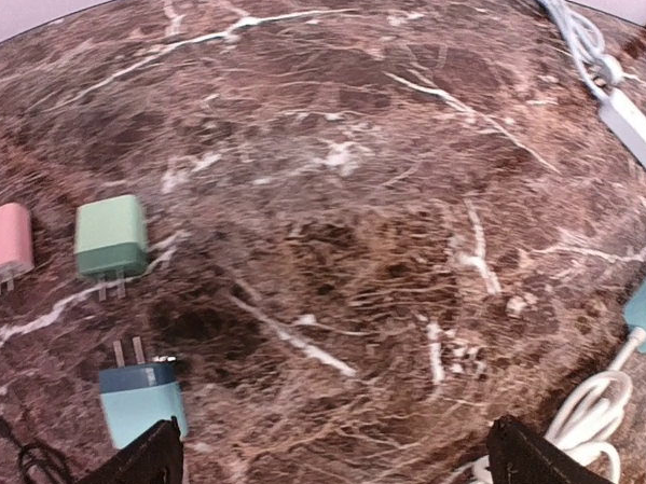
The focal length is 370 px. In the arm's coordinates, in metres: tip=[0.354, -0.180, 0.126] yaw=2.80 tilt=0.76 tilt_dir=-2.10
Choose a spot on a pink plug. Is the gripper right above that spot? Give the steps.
Pink plug: at (13, 223)
Spot straight below the gripper: (305, 406)
Gap right in the image ≈ -0.198 m
Gap up in the image ≈ 0.098 m
Image right, in the arm's axes = (cos(yaw), sin(yaw)) = (cos(2.80), sin(2.80)) = (-0.942, 0.335)
Image up, in the arm's axes = (-sin(yaw), cos(yaw)) = (-0.335, -0.942)
Move = gap right × image right + gap up × image up = -0.198 × (-0.942, 0.335) + 0.098 × (-0.335, -0.942) = (0.154, -0.159) m
Goal = tip + move = (0.354, -0.180) + (0.154, -0.159) = (0.508, -0.339) m
Length of the move = √(0.154² + (-0.159)²) = 0.221 m
Lined up (within 0.02 m)? 0.221 ≥ 0.02, so no
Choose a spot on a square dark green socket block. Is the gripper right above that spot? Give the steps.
Square dark green socket block: at (111, 229)
Spot straight below the gripper: (305, 406)
Gap right in the image ≈ -0.115 m
Gap up in the image ≈ 0.094 m
Image right, in the arm's axes = (cos(yaw), sin(yaw)) = (cos(2.80), sin(2.80)) = (-0.942, 0.335)
Image up, in the arm's axes = (-sin(yaw), cos(yaw)) = (-0.335, -0.942)
Move = gap right × image right + gap up × image up = -0.115 × (-0.942, 0.335) + 0.094 × (-0.335, -0.942) = (0.077, -0.127) m
Goal = tip + move = (0.354, -0.180) + (0.077, -0.127) = (0.431, -0.307) m
Length of the move = √(0.077² + (-0.127)²) = 0.149 m
Lined up (within 0.02 m)? 0.149 ≥ 0.02, so no
